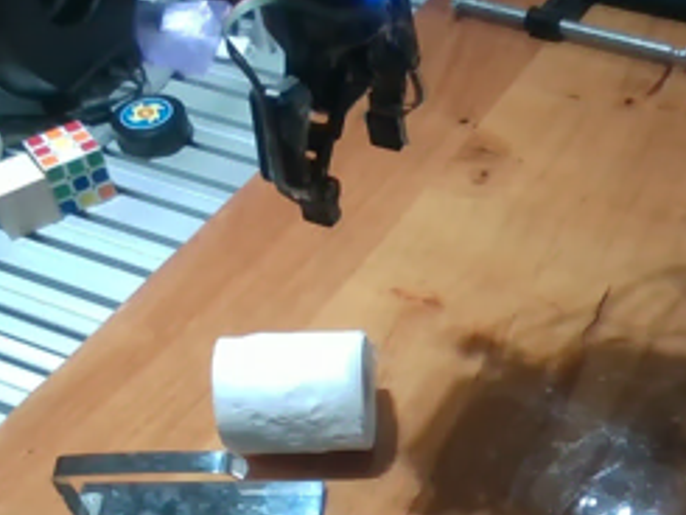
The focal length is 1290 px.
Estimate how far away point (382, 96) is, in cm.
83.3
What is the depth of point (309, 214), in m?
0.800
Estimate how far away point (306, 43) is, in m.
0.721
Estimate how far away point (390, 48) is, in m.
0.836
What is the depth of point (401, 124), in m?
0.843
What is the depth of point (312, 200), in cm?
78.6
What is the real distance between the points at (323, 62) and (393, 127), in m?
0.112
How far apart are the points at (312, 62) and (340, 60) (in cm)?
2.6
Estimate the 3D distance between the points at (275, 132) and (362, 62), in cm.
7.5
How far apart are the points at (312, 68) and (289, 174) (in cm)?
6.2
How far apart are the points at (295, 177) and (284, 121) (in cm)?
3.6
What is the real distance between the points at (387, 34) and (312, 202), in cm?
12.3
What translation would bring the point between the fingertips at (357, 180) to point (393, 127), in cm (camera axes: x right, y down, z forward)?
2.3, -3.7, 1.0
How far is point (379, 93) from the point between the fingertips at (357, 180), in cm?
5.7
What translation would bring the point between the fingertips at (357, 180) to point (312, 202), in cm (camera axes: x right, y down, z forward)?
-2.1, 2.4, -5.0
